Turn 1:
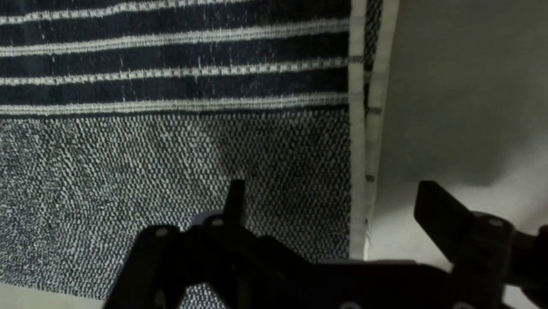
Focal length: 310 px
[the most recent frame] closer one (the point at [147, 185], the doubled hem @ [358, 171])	doubled hem @ [358, 171]
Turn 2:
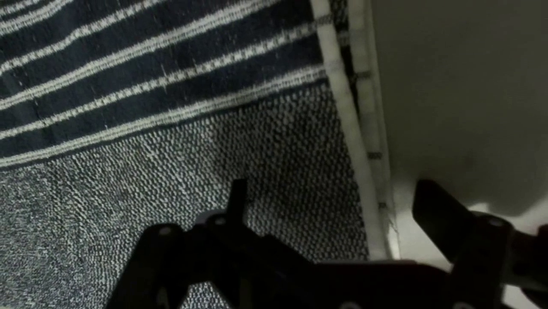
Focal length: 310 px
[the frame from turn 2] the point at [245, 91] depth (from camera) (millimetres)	158
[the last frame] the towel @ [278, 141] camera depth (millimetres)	157
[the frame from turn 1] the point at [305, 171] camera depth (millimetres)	182
